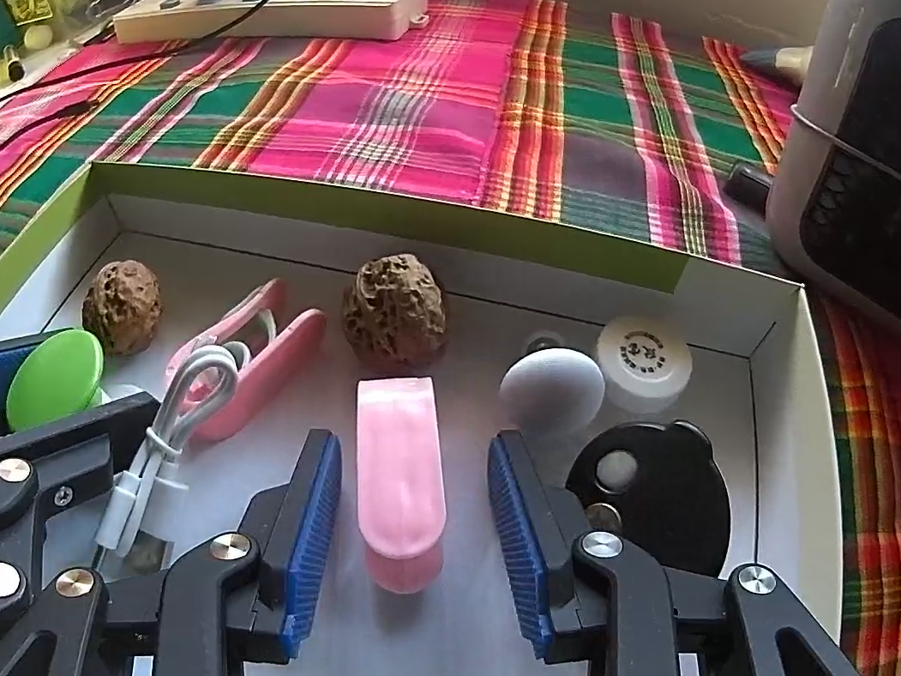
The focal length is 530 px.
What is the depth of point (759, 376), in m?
0.14
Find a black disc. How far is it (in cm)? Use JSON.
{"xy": [672, 510], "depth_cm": 9.2}
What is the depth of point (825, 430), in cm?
9.3
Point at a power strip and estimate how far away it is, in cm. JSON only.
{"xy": [372, 6], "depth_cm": 29.0}
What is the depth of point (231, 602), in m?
0.07
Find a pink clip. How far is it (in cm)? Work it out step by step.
Location: (401, 497)
Edges: (356, 489), (442, 483)
Size in the image = sqrt((442 - 356)^2 + (489 - 483)^2) = 86 px
Actual size ≈ 1.7 cm
Depth = focal length * actual size / size in the image = 530 * 1.7 / 86 = 10.5 cm
